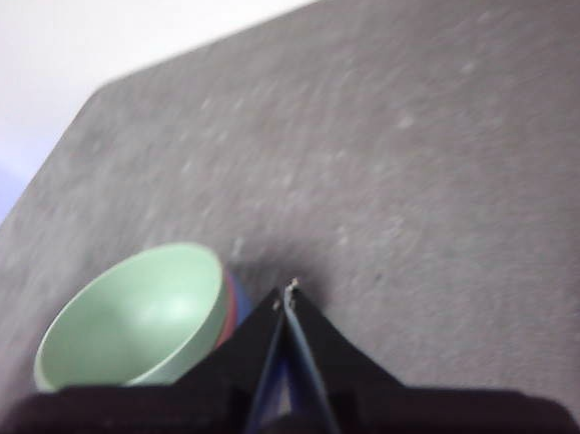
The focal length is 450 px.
**please estimate depth for the point at (375, 243)
(Unit: inches)**
16.1

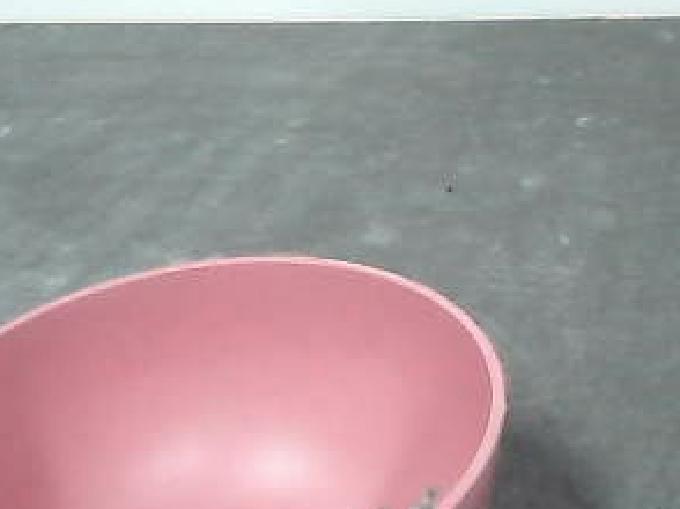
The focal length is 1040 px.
**please estimate depth for the point at (658, 158)
(Unit: inches)**
20.8

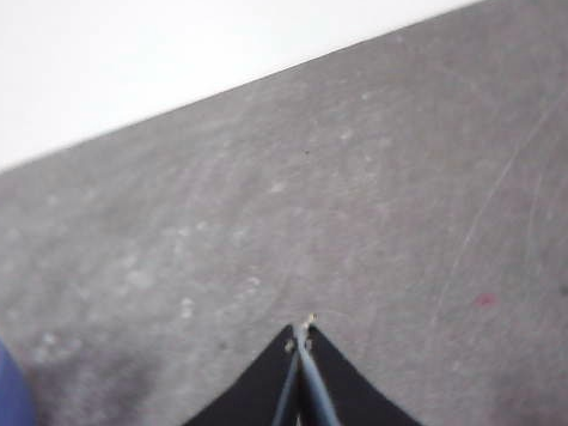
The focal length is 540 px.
**please estimate depth for the point at (102, 230)
(Unit: inches)**
22.1

